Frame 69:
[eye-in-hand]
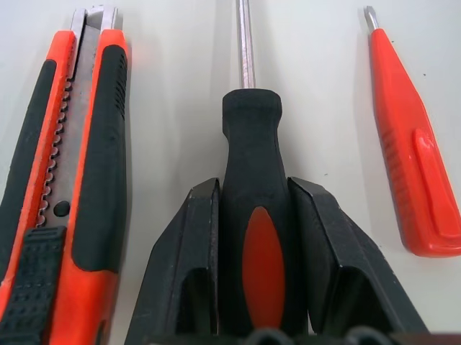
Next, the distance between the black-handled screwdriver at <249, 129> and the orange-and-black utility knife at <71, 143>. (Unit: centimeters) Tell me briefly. About 6.5 centimeters apart.
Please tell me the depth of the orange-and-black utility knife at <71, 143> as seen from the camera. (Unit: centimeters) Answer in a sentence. It's roughly 10.3 centimeters from the lens.
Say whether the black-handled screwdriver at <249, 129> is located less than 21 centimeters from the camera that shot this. Yep.
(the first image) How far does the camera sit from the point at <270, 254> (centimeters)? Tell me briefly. 7.4 centimeters or so.
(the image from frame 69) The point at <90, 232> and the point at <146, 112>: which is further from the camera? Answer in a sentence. It would be the point at <146, 112>.
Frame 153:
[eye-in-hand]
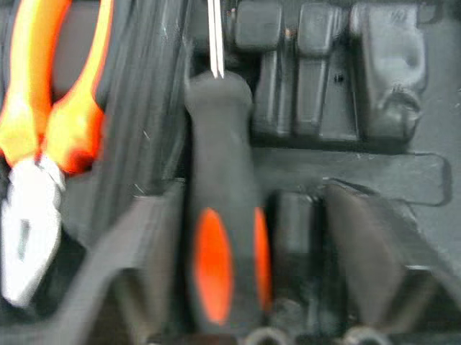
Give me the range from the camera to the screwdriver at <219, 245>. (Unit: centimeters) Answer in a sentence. It's roughly 8.8 centimeters from the lens.
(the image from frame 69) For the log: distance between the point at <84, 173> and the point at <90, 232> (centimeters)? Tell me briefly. Best guess: 1.9 centimeters.
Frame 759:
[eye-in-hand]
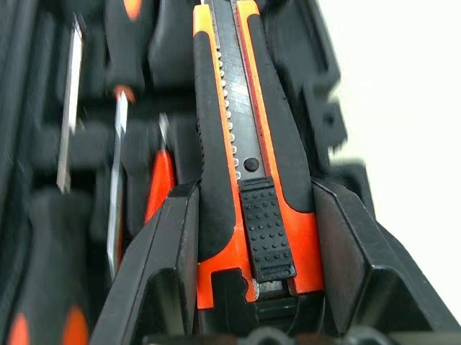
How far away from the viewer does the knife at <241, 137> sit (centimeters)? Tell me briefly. Roughly 11.1 centimeters.
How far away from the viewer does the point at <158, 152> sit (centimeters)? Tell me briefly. Depth: 12.3 centimeters.
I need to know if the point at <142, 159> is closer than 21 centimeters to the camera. Yep.
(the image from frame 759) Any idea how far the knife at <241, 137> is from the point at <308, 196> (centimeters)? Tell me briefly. Around 3.5 centimeters.
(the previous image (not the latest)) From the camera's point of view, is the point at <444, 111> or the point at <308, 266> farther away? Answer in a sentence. I think the point at <444, 111>.
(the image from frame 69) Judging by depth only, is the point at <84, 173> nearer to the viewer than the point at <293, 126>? Yep.
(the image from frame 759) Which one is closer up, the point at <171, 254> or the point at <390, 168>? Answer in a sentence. That's the point at <171, 254>.
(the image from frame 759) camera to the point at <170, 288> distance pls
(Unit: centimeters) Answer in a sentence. The depth is 6.2 centimeters.
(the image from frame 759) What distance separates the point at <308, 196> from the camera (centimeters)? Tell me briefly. 9.5 centimeters or so.
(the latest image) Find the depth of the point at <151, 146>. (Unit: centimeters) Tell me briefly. 12.5 centimeters or so.
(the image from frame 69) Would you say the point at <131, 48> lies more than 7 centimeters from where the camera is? Yep.
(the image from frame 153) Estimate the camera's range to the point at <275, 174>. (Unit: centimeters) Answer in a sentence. I'd say 11.6 centimeters.
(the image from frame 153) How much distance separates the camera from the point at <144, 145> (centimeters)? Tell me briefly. Somewhere near 10.5 centimeters.
